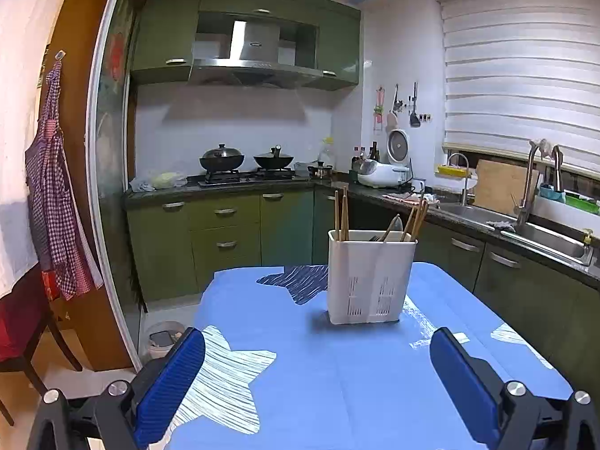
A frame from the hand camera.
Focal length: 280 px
The white utensil holder at (369,273) has a depth from the camera of 444 millimetres.
The real-world width of the white utensil holder at (369,273) is close to 139 millimetres.
